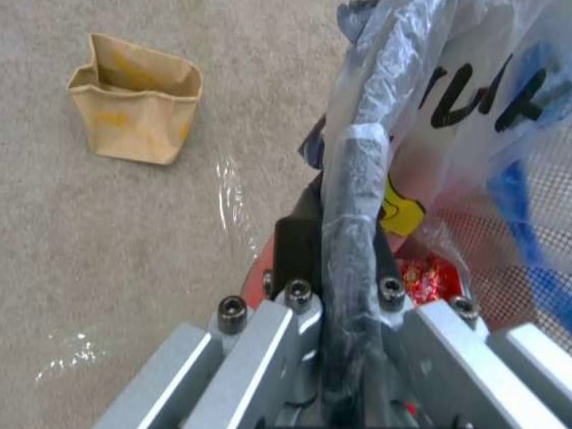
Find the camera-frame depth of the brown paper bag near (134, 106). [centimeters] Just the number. 46.7
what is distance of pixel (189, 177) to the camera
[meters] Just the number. 0.507
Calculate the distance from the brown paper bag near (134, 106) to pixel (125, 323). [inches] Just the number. 8.8
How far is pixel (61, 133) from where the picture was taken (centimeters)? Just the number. 47.5
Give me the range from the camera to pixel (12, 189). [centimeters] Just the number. 43.3
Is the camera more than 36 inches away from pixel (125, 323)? No
